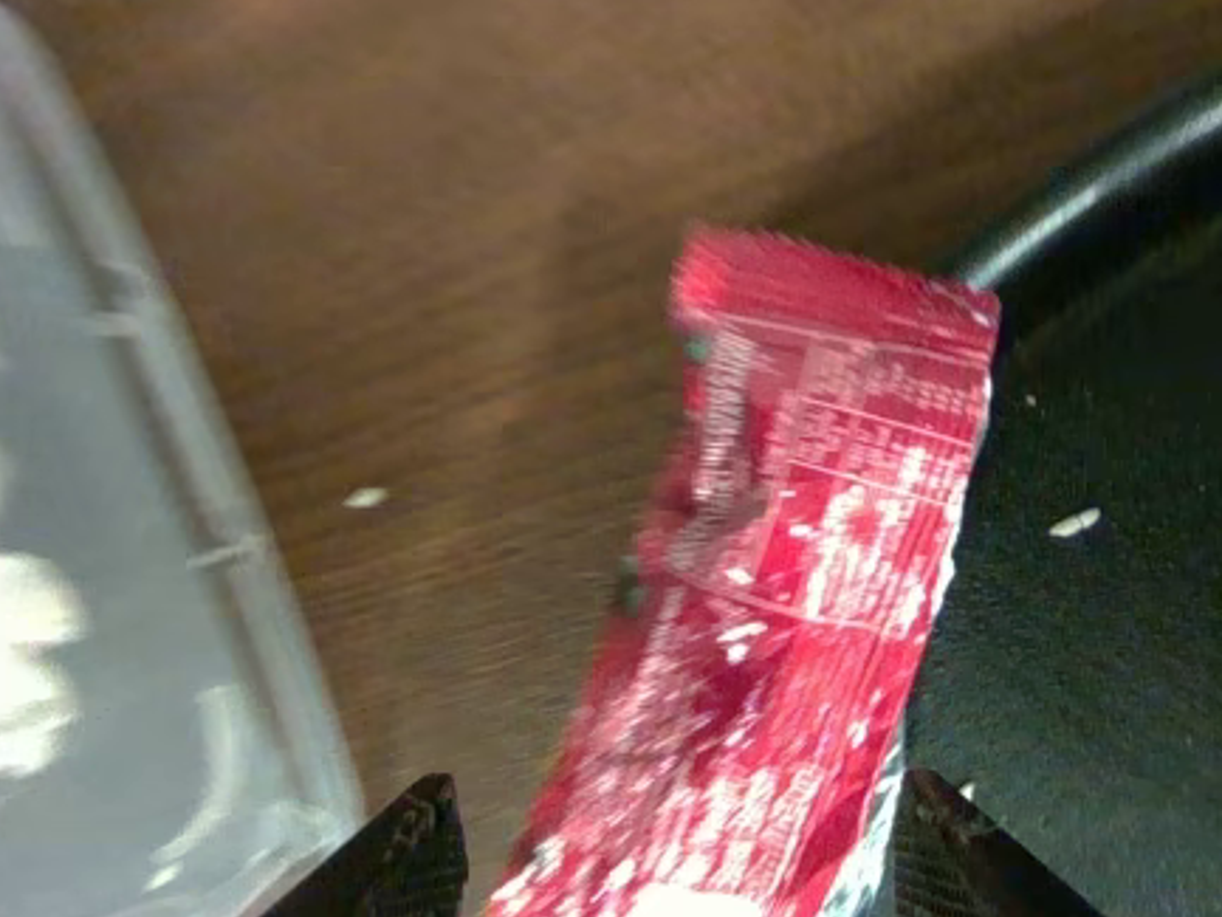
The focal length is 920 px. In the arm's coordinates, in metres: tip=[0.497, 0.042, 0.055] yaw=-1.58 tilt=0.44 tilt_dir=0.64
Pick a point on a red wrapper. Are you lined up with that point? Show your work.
Red wrapper: at (698, 808)
Where the gripper would land: (729, 737)
Error right in the picture ≈ -0.004 m
Error up in the picture ≈ -0.010 m
Picture right, in the arm's axes = (cos(yaw), sin(yaw)) = (cos(-1.58), sin(-1.58)) = (-0.009, -1.000)
Picture up, in the arm's axes = (-sin(yaw), cos(yaw)) = (1.000, -0.009)
Move = error right × picture right + error up × picture up = -0.004 × (-0.009, -1.000) + (-0.010) × (1.000, -0.009) = (-0.010, 0.004) m
Target = tip + move = (0.497, 0.042) + (-0.010, 0.004) = (0.487, 0.046) m
Length of the move = √((-0.010)² + 0.004²) = 0.011 m
Lined up (within 0.02 m)? 0.011 < 0.02, so yes
